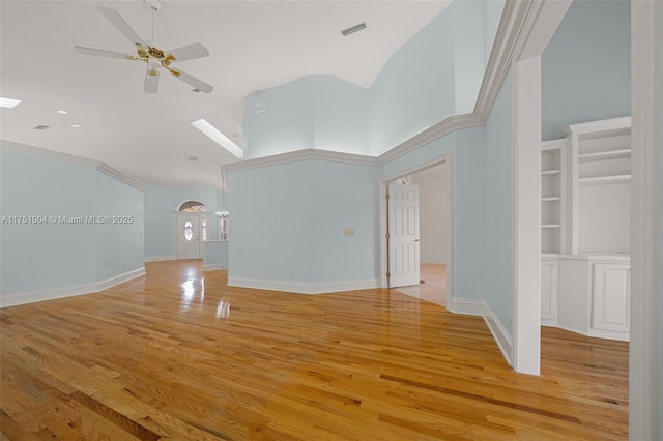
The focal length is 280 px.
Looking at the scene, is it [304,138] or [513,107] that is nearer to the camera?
[513,107]

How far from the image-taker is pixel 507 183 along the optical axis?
2697mm

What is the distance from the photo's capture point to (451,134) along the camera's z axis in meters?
4.19

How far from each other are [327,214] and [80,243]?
198 inches

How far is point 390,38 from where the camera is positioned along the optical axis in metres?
4.88

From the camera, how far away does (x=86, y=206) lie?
18.9ft

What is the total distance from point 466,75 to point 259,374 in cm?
472

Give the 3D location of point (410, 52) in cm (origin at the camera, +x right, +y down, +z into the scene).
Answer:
(142, -302, 504)

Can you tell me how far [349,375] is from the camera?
91.7 inches

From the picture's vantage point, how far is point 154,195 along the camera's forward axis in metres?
13.7

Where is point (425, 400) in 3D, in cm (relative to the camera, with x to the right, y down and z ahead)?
(66, 127, 197)

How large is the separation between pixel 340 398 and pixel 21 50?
644 cm

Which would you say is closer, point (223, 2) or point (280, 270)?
point (223, 2)

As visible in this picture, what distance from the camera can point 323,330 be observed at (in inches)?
135

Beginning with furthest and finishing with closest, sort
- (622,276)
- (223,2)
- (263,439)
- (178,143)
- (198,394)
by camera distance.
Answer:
1. (178,143)
2. (223,2)
3. (622,276)
4. (198,394)
5. (263,439)

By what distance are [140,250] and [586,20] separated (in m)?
10.5

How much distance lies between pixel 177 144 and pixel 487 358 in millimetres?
9769

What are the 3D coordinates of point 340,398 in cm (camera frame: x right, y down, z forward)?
(6, 127, 201)

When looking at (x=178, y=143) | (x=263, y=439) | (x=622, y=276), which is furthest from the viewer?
(x=178, y=143)

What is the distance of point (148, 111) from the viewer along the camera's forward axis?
260 inches

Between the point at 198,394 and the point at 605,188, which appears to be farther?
the point at 605,188

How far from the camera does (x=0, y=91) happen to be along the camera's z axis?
17.1ft

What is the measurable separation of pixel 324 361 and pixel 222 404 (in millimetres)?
947
